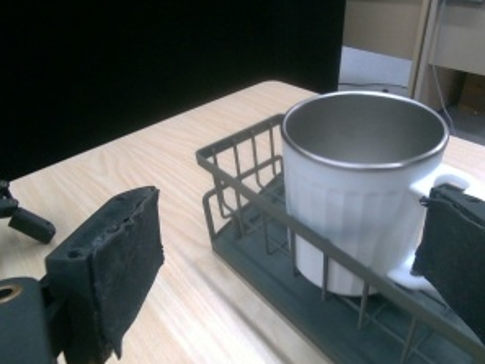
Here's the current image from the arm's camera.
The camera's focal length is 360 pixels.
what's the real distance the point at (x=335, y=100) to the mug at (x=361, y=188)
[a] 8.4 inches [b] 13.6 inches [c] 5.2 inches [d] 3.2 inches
[d]
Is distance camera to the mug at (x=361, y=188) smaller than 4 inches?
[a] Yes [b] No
[b]
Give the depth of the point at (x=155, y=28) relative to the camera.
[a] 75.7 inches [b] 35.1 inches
[b]
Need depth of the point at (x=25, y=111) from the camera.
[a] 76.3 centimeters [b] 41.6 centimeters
[a]
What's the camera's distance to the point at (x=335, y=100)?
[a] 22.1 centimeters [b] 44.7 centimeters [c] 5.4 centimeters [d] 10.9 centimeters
[a]
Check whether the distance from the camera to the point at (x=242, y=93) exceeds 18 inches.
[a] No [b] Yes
[b]
